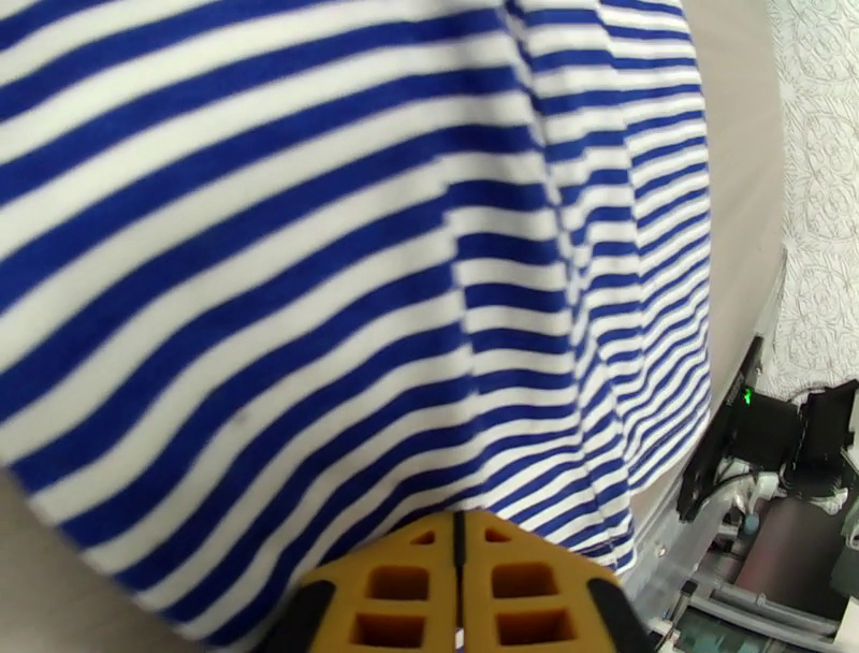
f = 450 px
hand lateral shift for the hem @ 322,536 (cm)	left: 2.3
